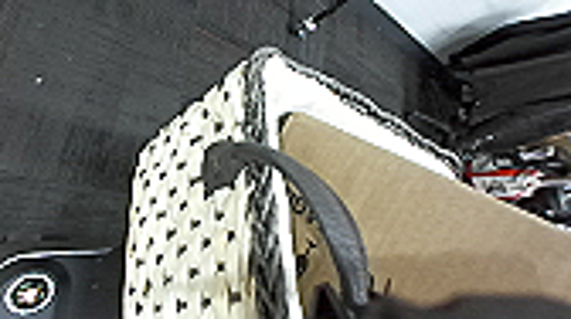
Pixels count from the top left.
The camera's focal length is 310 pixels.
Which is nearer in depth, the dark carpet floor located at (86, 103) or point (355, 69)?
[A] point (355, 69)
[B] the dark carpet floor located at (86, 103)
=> B
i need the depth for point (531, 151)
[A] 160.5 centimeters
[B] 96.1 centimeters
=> A
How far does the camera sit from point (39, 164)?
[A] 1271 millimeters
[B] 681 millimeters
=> B
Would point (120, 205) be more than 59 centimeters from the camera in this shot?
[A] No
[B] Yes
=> B
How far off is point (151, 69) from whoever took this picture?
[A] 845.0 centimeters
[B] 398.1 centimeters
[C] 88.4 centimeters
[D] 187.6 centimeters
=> C
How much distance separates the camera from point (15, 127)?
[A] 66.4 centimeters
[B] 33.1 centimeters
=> A
